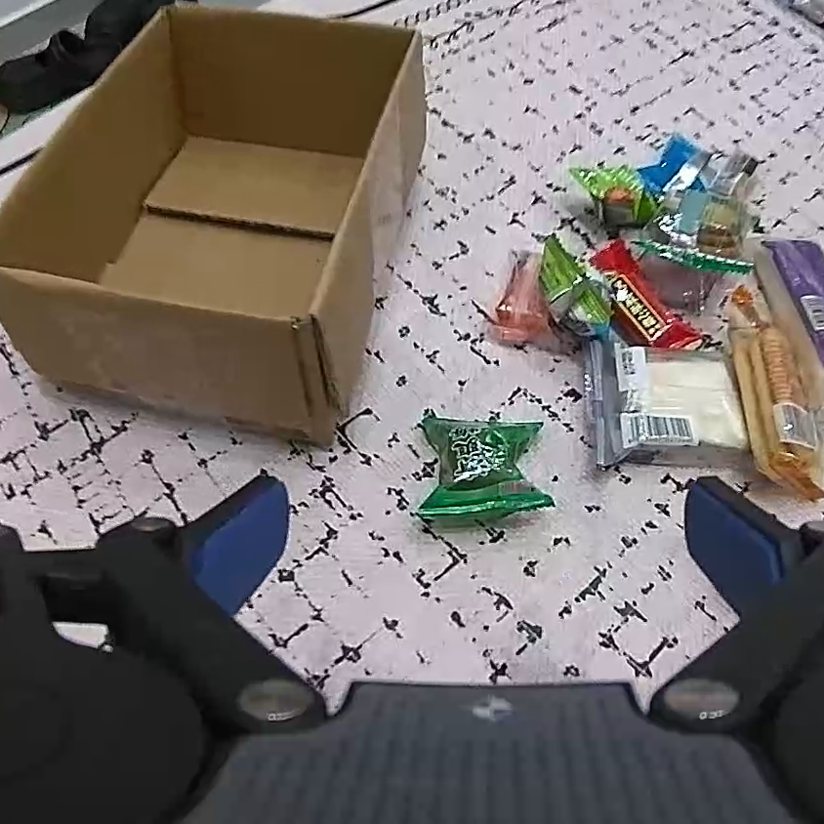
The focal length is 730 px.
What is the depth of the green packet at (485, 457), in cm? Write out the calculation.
Real size ~ 4.0 cm
Edges: (484, 520), (487, 422)
Size in pixels = sqrt((487 - 484)**2 + (520 - 422)**2) = 98 px
Distance from the camera = focal length * real size / size in pixels = 730 * 4.0 / 98 = 29.8 cm
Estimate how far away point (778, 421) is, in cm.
29.4
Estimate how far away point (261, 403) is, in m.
0.273
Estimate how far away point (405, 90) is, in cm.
33.1
